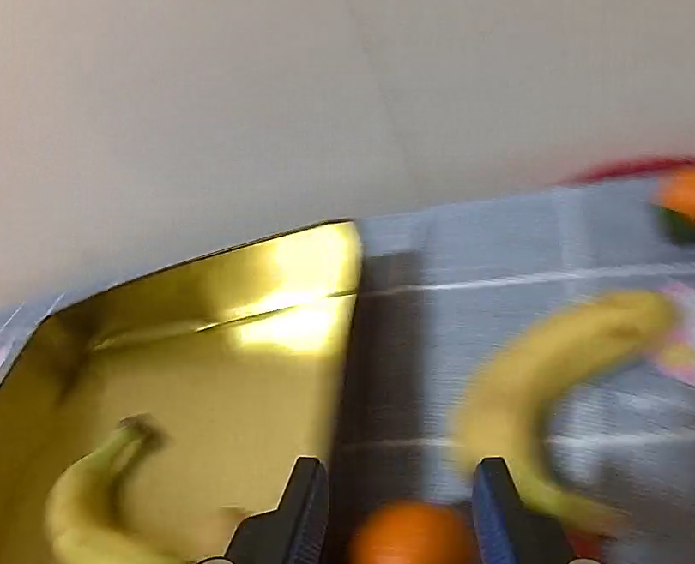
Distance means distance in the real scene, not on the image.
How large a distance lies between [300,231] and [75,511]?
197 mm

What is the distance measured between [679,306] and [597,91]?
0.18 meters

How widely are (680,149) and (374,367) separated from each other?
0.915 feet

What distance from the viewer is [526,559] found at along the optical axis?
0.246ft

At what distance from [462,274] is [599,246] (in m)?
0.08

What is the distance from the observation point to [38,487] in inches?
11.28

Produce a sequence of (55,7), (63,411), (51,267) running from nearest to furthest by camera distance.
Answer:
1. (63,411)
2. (55,7)
3. (51,267)

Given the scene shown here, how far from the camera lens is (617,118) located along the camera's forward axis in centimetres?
33.1

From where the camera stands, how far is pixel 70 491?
0.754ft

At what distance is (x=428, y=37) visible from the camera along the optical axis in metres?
0.34

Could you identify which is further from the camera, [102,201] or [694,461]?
[102,201]

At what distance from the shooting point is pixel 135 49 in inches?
15.57

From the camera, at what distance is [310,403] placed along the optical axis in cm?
25.9

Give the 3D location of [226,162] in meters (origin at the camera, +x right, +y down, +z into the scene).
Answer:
(-0.106, -0.105, 0.448)

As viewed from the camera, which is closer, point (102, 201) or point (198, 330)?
point (198, 330)

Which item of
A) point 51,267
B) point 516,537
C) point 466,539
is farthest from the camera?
point 51,267

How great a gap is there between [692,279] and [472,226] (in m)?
0.14

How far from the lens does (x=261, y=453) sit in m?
0.24

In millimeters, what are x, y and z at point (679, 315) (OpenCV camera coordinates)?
(156, 13, 214)

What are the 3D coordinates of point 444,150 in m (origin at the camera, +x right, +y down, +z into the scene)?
(0.073, -0.101, 0.390)

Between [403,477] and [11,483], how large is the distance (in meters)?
0.28

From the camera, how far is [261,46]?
1.222 ft
